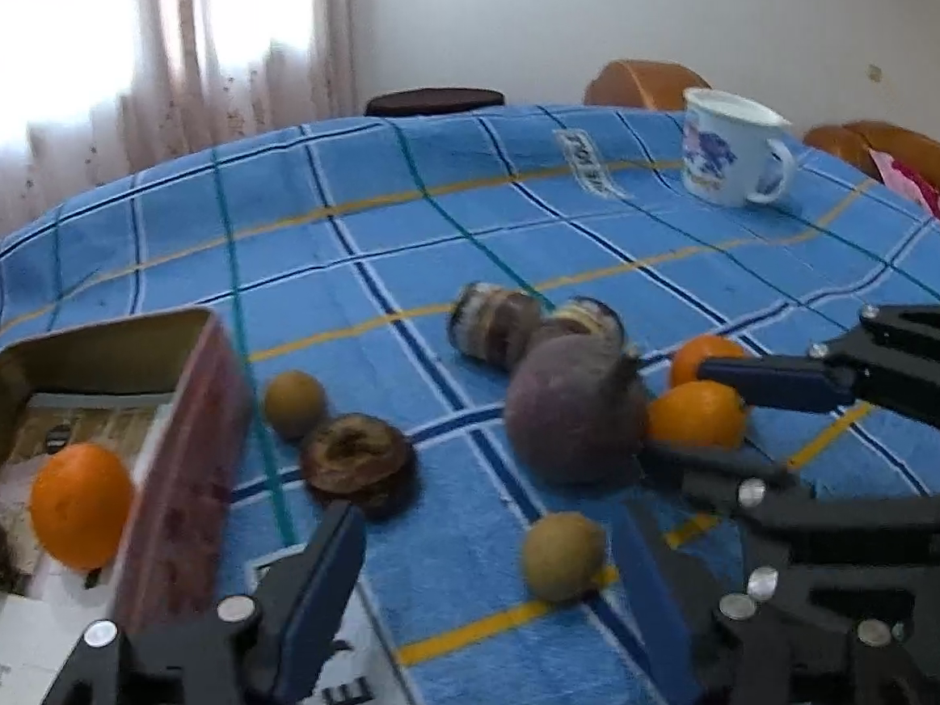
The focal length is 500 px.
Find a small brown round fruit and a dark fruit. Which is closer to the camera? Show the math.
Small brown round fruit: at (563, 552), depth ≈ 12.8 cm
Dark fruit: at (356, 458), depth ≈ 15.3 cm
Depths: 12.8 < 15.3
Answer: small brown round fruit
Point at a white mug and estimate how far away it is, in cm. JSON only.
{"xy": [738, 158], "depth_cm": 36.5}
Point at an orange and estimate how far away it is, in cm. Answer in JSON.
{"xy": [702, 413], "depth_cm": 14.8}
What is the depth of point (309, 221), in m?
0.336
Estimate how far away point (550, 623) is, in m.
0.130
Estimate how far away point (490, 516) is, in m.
0.160
